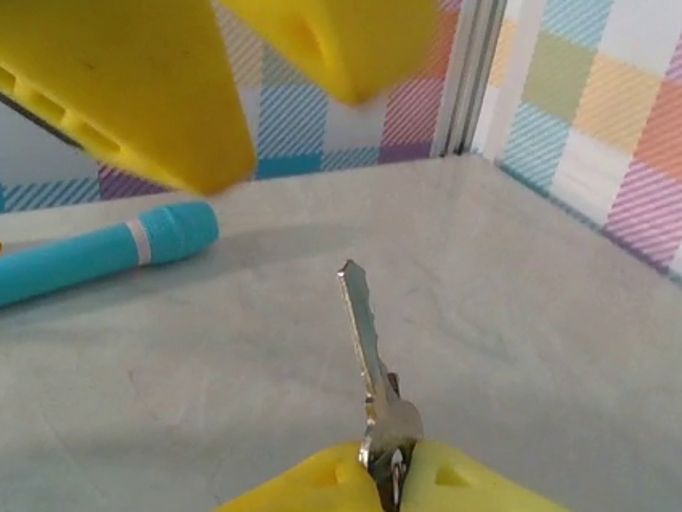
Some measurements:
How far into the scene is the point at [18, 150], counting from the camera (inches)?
23.7 in
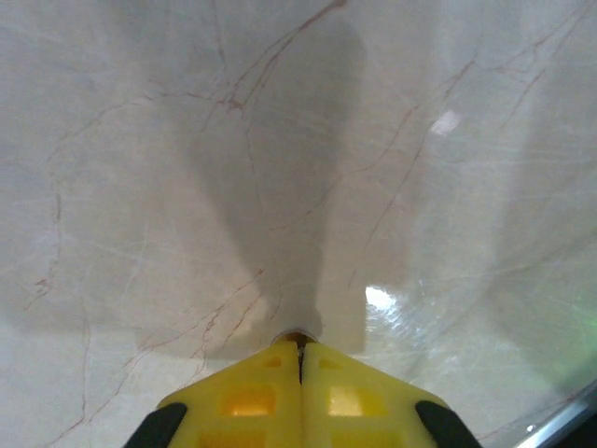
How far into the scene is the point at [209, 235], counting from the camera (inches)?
3.3 in
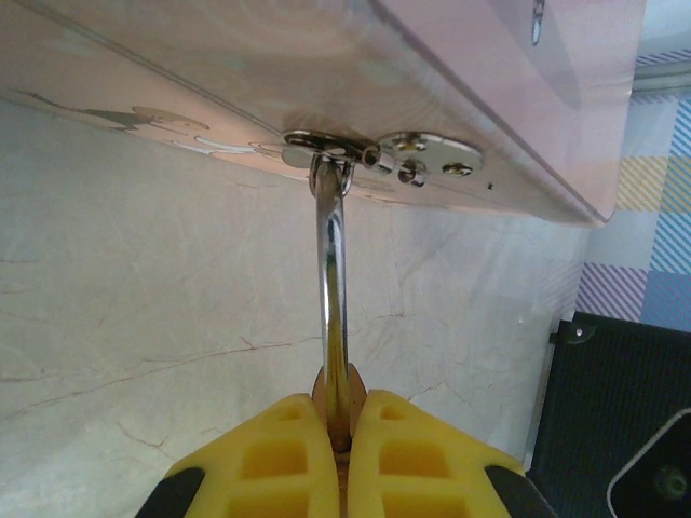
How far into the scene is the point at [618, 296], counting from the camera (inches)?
24.6 in
